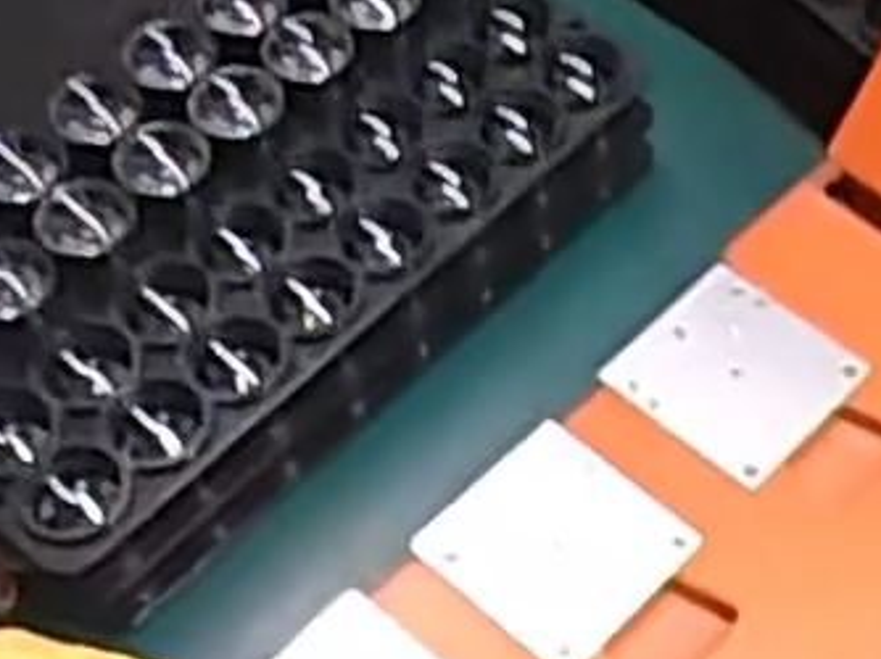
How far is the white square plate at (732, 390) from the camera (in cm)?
45.5
